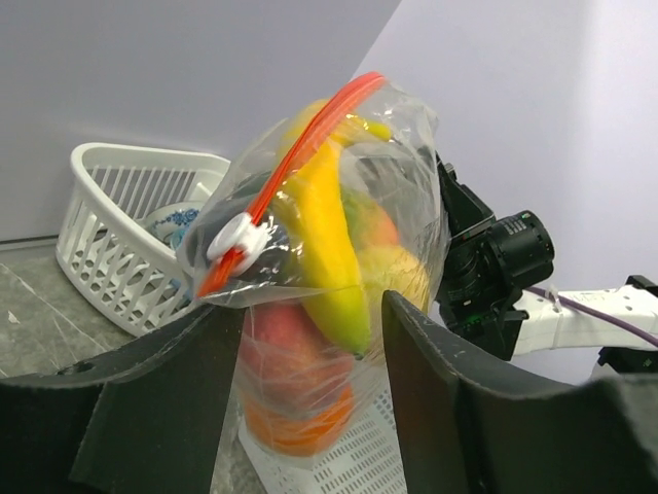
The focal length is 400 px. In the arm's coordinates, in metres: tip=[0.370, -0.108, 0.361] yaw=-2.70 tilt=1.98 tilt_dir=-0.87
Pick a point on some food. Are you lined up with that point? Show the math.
Food: pixel (291, 369)
Going straight down, the gripper lands at: (311, 297)
Error right in the image ≈ 0.009 m, after correcting for the viewing angle (in raw pixels, the point is left of the landing spot)
Error up in the image ≈ -0.005 m
Image right, in the arm's axes = (cos(yaw), sin(yaw)) = (cos(-2.70), sin(-2.70)) = (-0.904, -0.427)
Image up, in the arm's axes = (-sin(yaw), cos(yaw)) = (0.427, -0.904)
Move = error right * image right + error up * image up = 0.009 * (-0.904, -0.427) + (-0.005) * (0.427, -0.904) = (-0.010, 0.001) m
Target = tip + move = (0.370, -0.108) + (-0.010, 0.001) = (0.360, -0.107) m
Distance to move = sqrt((-0.010)^2 + 0.001^2) = 0.010 m
Lined up (within 0.02 m)? 0.010 < 0.02, so yes
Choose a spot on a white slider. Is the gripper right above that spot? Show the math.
White slider: pixel (239, 234)
Going straight down, the gripper lands at: (311, 297)
Error right in the image ≈ -0.033 m
Error up in the image ≈ -0.016 m, after correcting for the viewing angle (in raw pixels, the point is above the landing spot)
Image right, in the arm's axes = (cos(yaw), sin(yaw)) = (cos(-2.70), sin(-2.70)) = (-0.904, -0.427)
Image up, in the arm's axes = (-sin(yaw), cos(yaw)) = (0.427, -0.904)
Move = error right * image right + error up * image up = -0.033 * (-0.904, -0.427) + (-0.016) * (0.427, -0.904) = (0.023, 0.029) m
Target = tip + move = (0.370, -0.108) + (0.023, 0.029) = (0.393, -0.079) m
Distance to move = sqrt(0.023^2 + 0.029^2) = 0.037 m
Lined up (within 0.02 m)? 0.037 >= 0.02, so no
